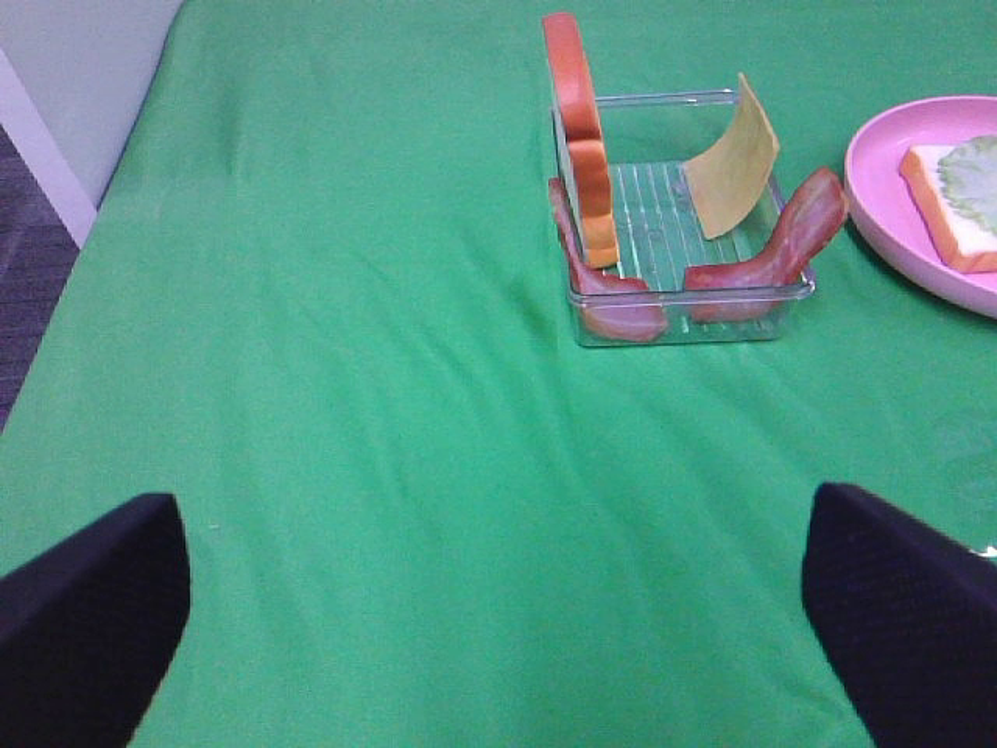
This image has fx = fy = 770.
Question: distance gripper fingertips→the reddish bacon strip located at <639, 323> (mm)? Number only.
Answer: 336

